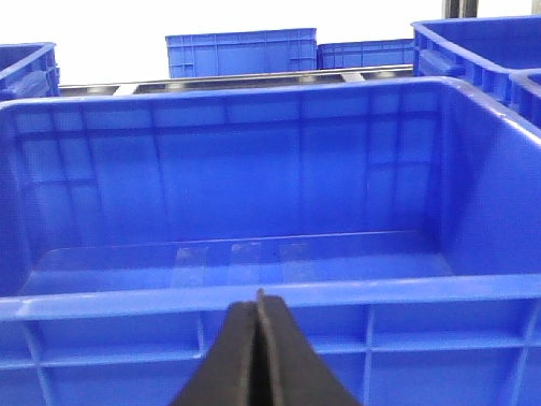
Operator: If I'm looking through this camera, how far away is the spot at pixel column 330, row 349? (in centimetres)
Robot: Approx. 21.8 centimetres.
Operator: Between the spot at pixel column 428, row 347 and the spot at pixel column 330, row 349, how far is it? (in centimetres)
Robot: Approx. 4.0 centimetres.
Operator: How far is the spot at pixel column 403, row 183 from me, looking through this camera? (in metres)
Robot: Approx. 0.535 metres.
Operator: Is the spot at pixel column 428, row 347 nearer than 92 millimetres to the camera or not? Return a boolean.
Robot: False
